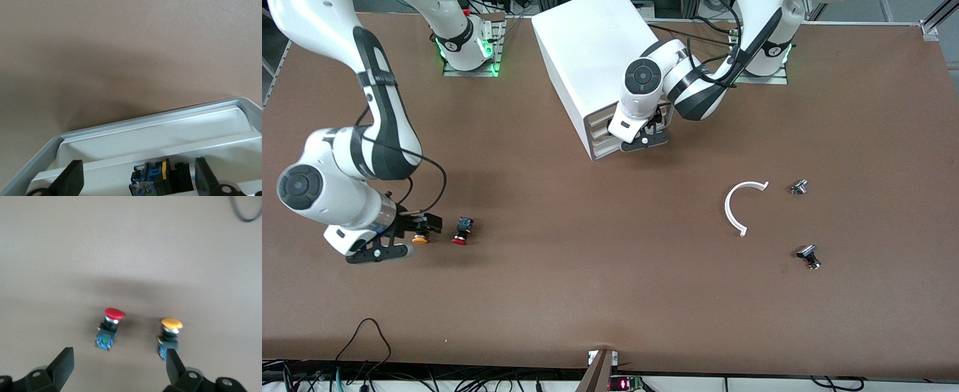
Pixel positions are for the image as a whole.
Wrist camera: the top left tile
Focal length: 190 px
> The drawer seen at (156, 135) within 20 centimeters of the fingers' ends?
Yep
